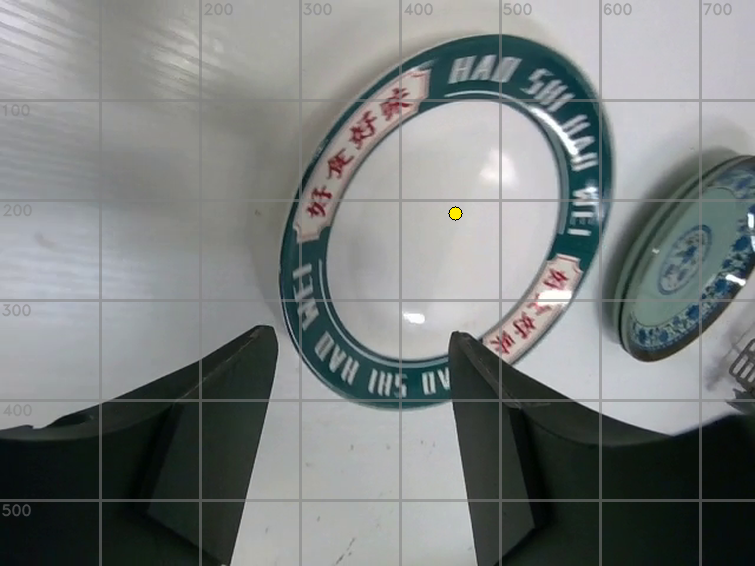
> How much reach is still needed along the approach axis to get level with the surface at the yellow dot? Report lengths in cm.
8.5
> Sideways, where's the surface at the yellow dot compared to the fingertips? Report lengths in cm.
right 4.2
